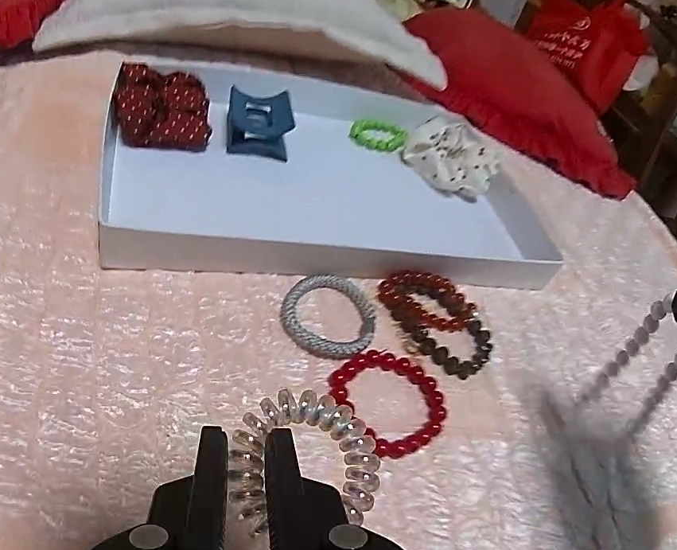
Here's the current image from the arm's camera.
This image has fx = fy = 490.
If I'm looking through this camera, how far away is the spot at <605, 328>? Report lengths in m. Number only.
0.390
If I'm looking through this camera, how far away is the spot at <188, 338>? Report lengths in m. Number only.
0.237
If I'm looking through this camera, how far away is the spot at <27, 478>? Report lengths in m. Number only.
0.160
If I'm looking through this camera, how far away is the spot at <222, 393>? Report lengths in m. Number only.
0.223
If I'm looking through this camera, how far away is the spot at <356, 306>? Report lengths in m. Number only.
0.296
If I'm looking through this camera, how far away is the spot at <394, 278>? Report lengths in m. Number only.
0.311
